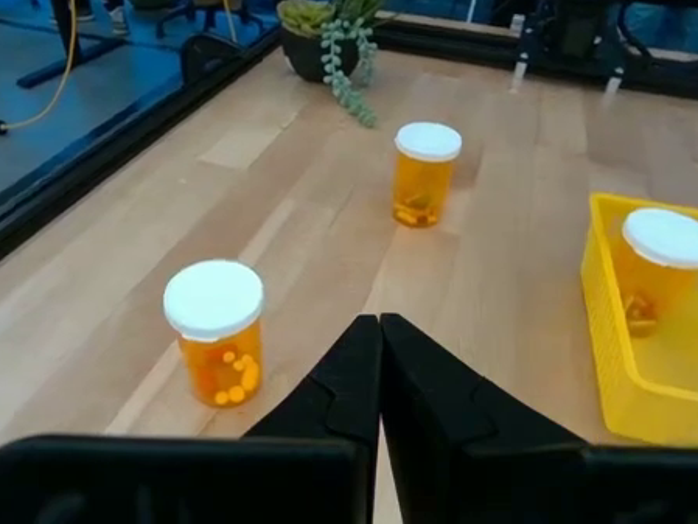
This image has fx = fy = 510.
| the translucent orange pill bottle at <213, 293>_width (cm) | 3.8 |
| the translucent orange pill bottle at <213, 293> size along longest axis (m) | 0.075 |
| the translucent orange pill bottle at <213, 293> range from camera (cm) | 24.0 |
